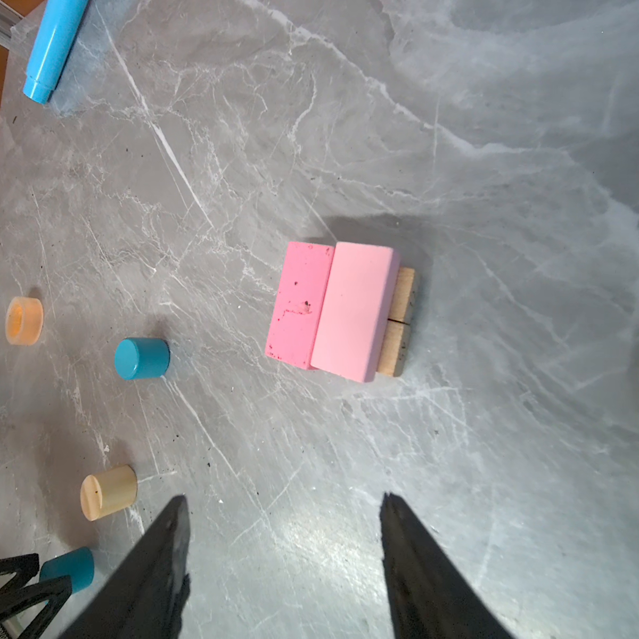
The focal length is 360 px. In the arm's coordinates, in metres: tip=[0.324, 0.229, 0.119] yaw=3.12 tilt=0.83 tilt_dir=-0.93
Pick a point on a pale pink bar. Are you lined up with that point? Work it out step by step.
Pale pink bar: at (362, 273)
Going straight down, the gripper lands at: (399, 444)
Gap right in the picture ≈ -0.004 m
Gap up in the picture ≈ 0.077 m
Picture right, in the arm's axes = (cos(yaw), sin(yaw)) = (cos(3.12), sin(3.12)) = (-1.000, 0.022)
Picture up, in the arm's axes = (-sin(yaw), cos(yaw)) = (-0.022, -1.000)
Move = gap right × picture right + gap up × picture up = -0.004 × (-1.000, 0.022) + 0.077 × (-0.022, -1.000) = (0.002, -0.077) m
Goal = tip + move = (0.324, 0.229) + (0.002, -0.077) = (0.326, 0.152) m
Distance to move = √(0.002² + (-0.077)²) = 0.077 m
Lined up (within 0.02 m)? 0.077 ≥ 0.02, so no
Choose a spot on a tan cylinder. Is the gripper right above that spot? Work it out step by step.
Tan cylinder: at (107, 489)
Going straight down, the gripper lands at: (399, 444)
Gap right in the picture ≈ -0.213 m
Gap up in the picture ≈ -0.047 m
Picture right, in the arm's axes = (cos(yaw), sin(yaw)) = (cos(3.12), sin(3.12)) = (-1.000, 0.022)
Picture up, in the arm's axes = (-sin(yaw), cos(yaw)) = (-0.022, -1.000)
Move = gap right × picture right + gap up × picture up = -0.213 × (-1.000, 0.022) + (-0.047) × (-0.022, -1.000) = (0.214, 0.042) m
Goal = tip + move = (0.324, 0.229) + (0.214, 0.042) = (0.538, 0.271) m
Distance to move = √(0.214² + 0.042²) = 0.218 m
Lined up (within 0.02 m)? 0.218 ≥ 0.02, so no
